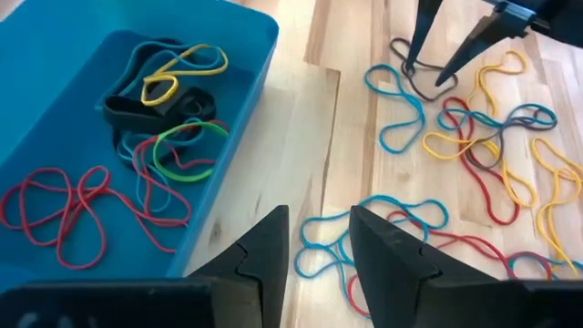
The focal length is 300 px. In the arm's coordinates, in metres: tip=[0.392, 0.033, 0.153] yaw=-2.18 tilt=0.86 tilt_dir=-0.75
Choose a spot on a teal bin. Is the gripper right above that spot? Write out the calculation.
Teal bin: pixel (69, 39)
Spot straight below the gripper: (280, 276)
Gap right in the image ≈ -0.199 m
Gap up in the image ≈ 0.191 m
Image right, in the arm's axes = (cos(yaw), sin(yaw)) = (cos(-2.18), sin(-2.18)) = (-0.572, -0.820)
Image up, in the arm's axes = (-sin(yaw), cos(yaw)) = (0.820, -0.572)
Move = gap right * image right + gap up * image up = -0.199 * (-0.572, -0.820) + 0.191 * (0.820, -0.572) = (0.270, 0.054) m
Goal = tip + move = (0.392, 0.033) + (0.270, 0.054) = (0.662, 0.087) m
Length of the move = sqrt(0.270^2 + 0.054^2) = 0.275 m
Lined up (within 0.02 m)? 0.275 >= 0.02, so no
